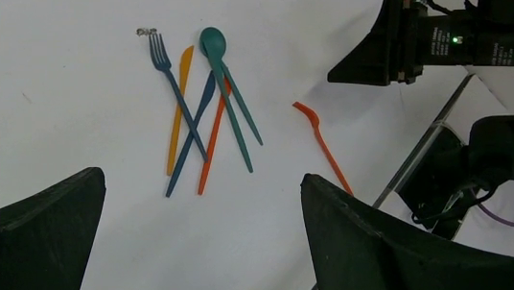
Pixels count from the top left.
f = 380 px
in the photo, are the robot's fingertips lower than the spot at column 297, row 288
No.

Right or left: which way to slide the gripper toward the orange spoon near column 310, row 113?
Aligning the TCP with the orange spoon near column 310, row 113 requires a shift to the right.

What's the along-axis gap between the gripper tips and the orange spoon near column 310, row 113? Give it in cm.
The fingertips would come level with the orange spoon near column 310, row 113 after a forward move of 29.6 cm.

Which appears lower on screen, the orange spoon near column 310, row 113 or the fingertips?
The fingertips are lower in the 2D image.

